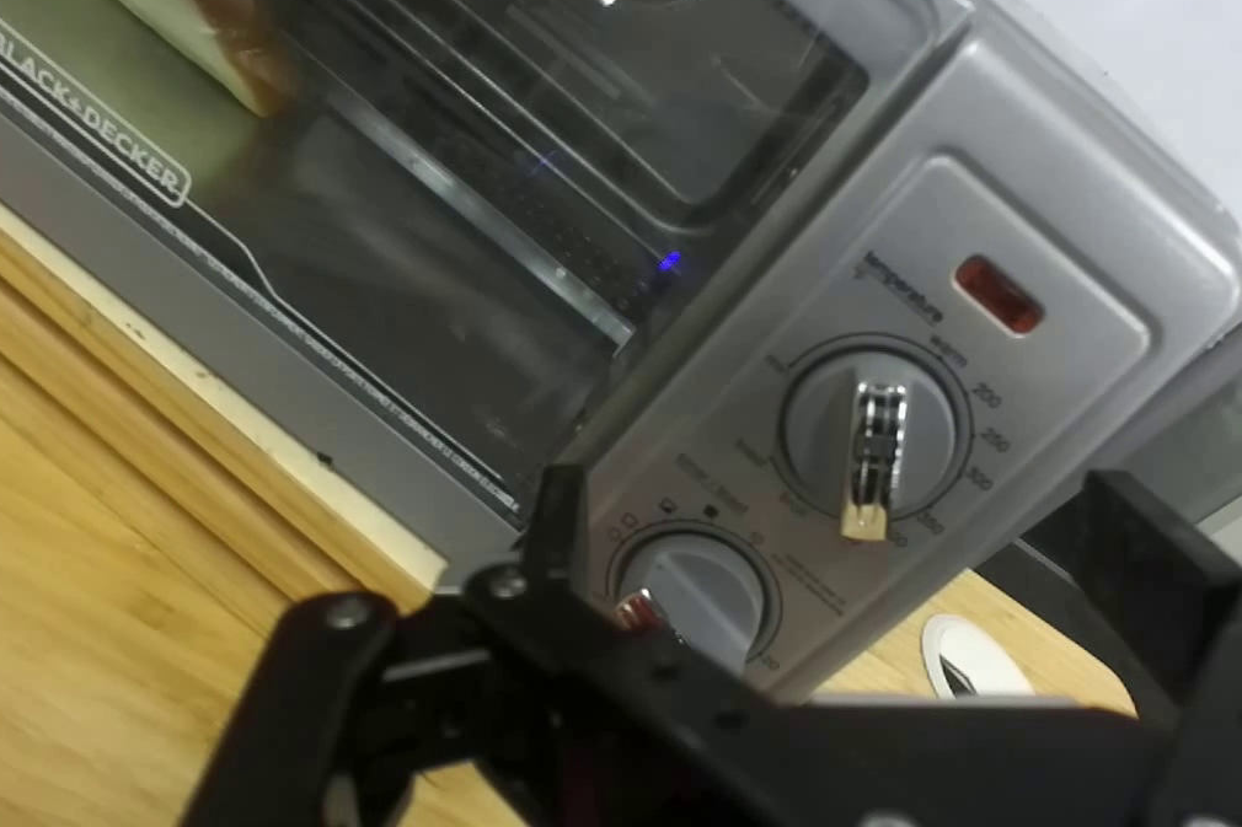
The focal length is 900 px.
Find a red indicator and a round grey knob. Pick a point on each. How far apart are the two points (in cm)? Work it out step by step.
Red indicator: at (985, 282), depth ≈ 18.5 cm
Round grey knob: at (696, 576), depth ≈ 20.9 cm
Difference across the image ≈ 8.8 cm
Depth difference = 20.9 - 18.5 = 2.4 cm
Straight-line distance = sqrt(difference across the image^2 + depth difference^2) = sqrt(8.8^2 + 2.4^2) = 9.1 cm
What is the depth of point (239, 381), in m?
0.228
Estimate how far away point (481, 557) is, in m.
0.229
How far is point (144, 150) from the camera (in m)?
0.213
